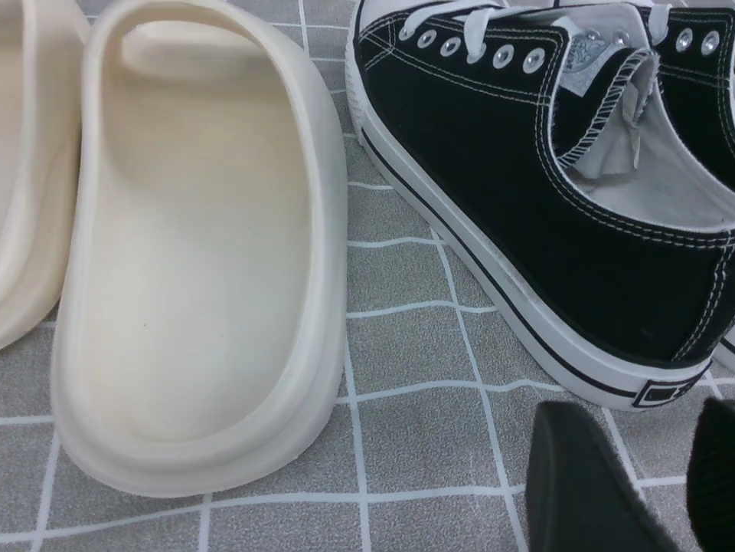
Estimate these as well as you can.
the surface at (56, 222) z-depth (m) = 0.243
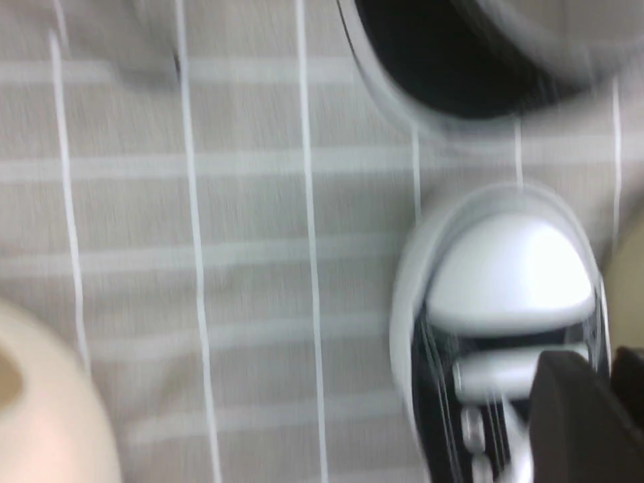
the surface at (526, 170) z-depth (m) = 0.275
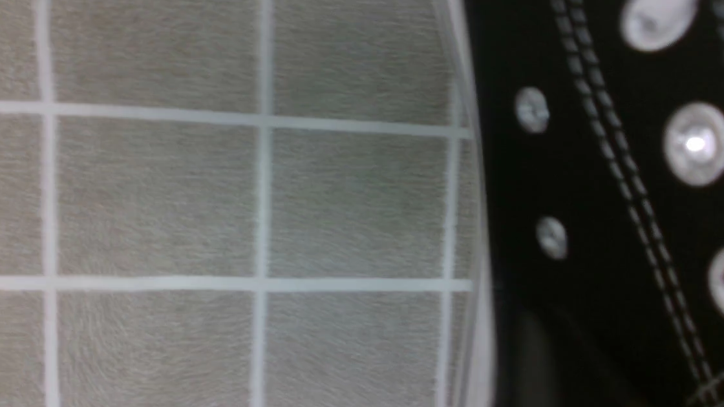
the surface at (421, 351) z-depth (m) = 0.151
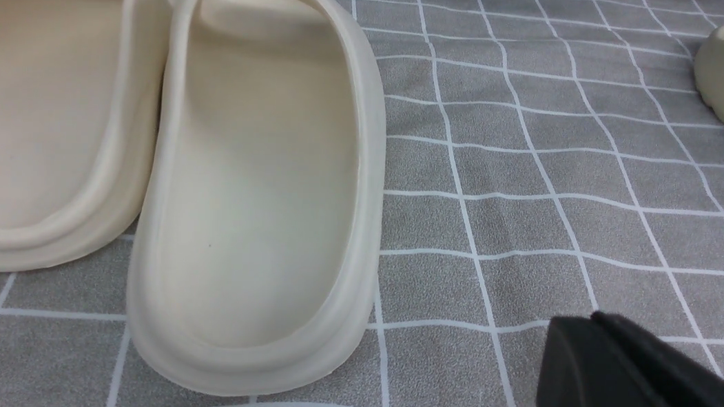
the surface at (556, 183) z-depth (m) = 0.327
